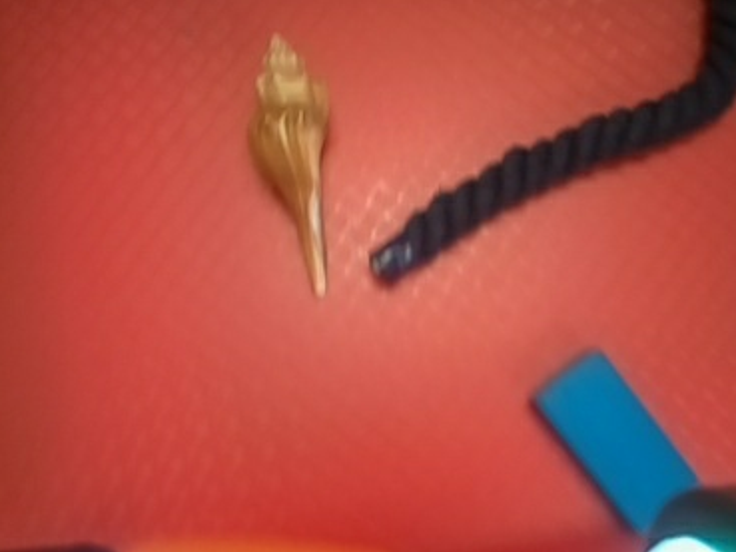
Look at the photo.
### quick q: the spot at <292, 70> under 30 centimetres from the cam?
Options: No | Yes
Yes

### What distance is the spot at <360, 391> from the camera at?
Options: 86 centimetres | 24 centimetres | 45 centimetres | 12 centimetres
24 centimetres

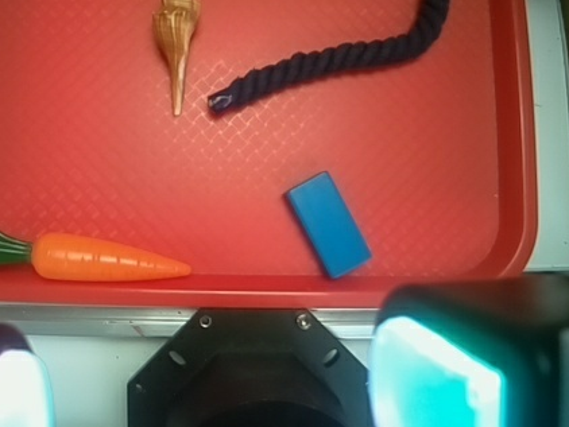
### quick q: the spot at <300, 232> under 19 centimetres from the cam?
Options: No | Yes
No

### What distance is the spot at <487, 174> from the camera at?
Options: 32 centimetres | 17 centimetres
32 centimetres

